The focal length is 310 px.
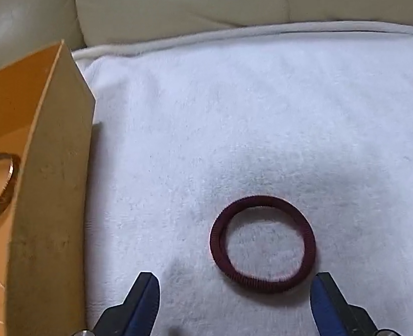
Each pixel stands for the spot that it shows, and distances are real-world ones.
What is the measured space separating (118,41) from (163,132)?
186mm

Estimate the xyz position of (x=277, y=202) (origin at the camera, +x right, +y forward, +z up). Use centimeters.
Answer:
(3.6, 15.2, -1.7)

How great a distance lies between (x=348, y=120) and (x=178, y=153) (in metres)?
0.12

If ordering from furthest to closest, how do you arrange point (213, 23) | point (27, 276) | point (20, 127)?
point (213, 23) → point (20, 127) → point (27, 276)

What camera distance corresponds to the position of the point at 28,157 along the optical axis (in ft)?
0.40

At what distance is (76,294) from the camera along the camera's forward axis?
132 millimetres

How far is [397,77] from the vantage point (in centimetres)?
22.2

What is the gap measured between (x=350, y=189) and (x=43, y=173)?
0.16 metres

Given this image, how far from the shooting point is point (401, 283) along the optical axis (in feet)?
0.38

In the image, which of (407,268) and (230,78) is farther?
(230,78)

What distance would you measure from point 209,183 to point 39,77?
0.15 meters

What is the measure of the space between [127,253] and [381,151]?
15.9 centimetres

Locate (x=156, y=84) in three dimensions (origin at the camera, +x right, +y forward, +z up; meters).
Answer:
(-0.043, 0.252, 0.071)

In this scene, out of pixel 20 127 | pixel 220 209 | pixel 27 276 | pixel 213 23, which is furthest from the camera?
pixel 213 23

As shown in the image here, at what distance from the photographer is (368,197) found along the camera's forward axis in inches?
5.85

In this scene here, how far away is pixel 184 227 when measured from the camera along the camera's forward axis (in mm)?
155

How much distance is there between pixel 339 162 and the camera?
166 mm

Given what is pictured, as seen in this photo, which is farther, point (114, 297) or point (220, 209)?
point (220, 209)

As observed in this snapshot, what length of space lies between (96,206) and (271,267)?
4.19 inches

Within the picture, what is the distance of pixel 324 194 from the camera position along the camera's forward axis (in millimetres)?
154

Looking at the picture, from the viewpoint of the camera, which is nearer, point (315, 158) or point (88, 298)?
point (88, 298)

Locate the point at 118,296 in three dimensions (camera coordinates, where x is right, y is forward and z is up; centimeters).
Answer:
(-4.4, 13.7, -6.2)

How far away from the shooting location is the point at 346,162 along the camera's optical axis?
165mm
